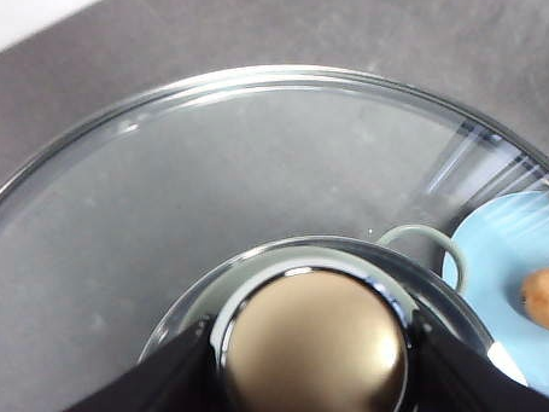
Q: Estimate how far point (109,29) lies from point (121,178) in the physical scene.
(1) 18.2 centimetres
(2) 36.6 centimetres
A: (1)
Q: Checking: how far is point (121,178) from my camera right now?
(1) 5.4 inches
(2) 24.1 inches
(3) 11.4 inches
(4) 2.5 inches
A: (2)
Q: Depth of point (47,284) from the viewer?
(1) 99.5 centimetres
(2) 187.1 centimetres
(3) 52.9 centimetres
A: (3)
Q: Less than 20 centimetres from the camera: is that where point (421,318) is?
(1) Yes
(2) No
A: (1)
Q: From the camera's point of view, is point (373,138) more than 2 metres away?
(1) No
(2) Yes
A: (1)
